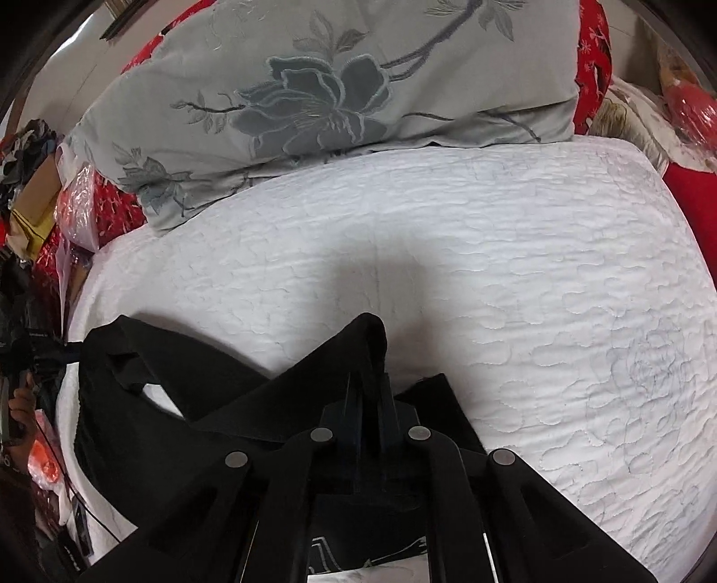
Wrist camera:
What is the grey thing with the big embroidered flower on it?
It is a pillow.

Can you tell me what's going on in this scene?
A black gripper is reaching down to a piece of black cloth lying on a white quilted surface. Part of a second black device and a person's hand show at the left edge. Assorted belongings, including red fabric and plastic bags, are piled around the sides.

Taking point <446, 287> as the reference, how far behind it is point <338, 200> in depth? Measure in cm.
Close to 6.5 cm.

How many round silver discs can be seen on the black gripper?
There are four round silver discs on the gripper.

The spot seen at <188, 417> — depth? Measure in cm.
That's 16.0 cm.

